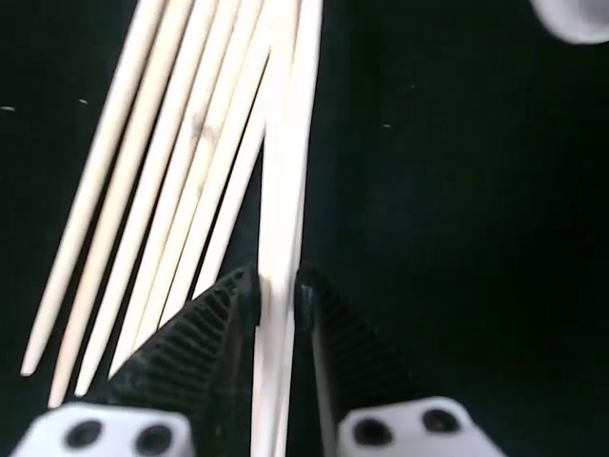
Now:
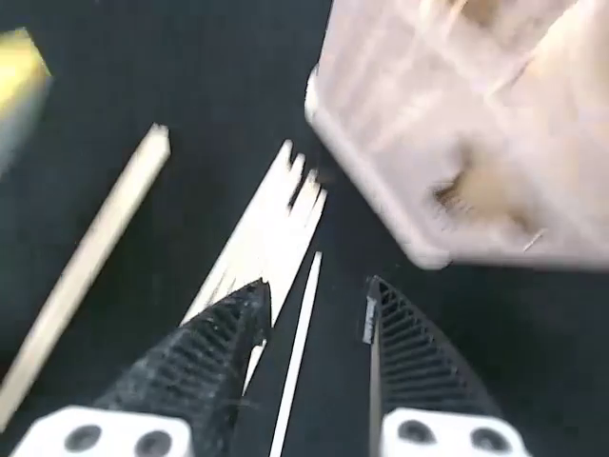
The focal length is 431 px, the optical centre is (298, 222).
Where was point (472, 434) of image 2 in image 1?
on the gripper
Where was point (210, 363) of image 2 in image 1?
on the gripper
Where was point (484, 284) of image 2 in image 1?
out of view
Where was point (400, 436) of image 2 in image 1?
on the gripper
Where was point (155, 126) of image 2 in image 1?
out of view
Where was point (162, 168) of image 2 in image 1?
out of view
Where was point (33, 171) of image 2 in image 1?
out of view
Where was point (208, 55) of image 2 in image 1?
out of view
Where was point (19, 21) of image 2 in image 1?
out of view
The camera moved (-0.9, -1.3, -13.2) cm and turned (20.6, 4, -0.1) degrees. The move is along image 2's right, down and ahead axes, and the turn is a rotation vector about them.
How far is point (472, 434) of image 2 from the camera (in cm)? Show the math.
In image 1: it moves with the camera, so can't triangulate
Depth ≈ 7.4 cm
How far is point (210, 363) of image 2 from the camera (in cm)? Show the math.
In image 1: it moves with the camera, so can't triangulate
Depth ≈ 9.5 cm
